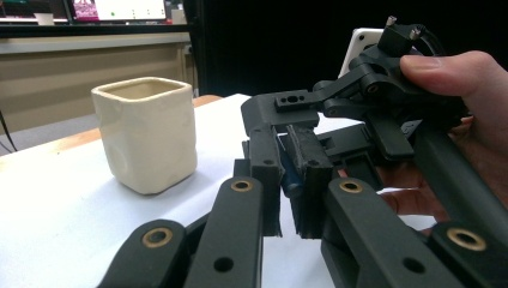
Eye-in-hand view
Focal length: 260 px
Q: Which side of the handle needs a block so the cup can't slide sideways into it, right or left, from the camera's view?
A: left
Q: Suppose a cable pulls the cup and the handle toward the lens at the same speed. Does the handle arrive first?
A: yes
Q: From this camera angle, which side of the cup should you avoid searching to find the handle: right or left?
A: left
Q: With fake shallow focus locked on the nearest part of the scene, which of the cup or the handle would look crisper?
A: the handle
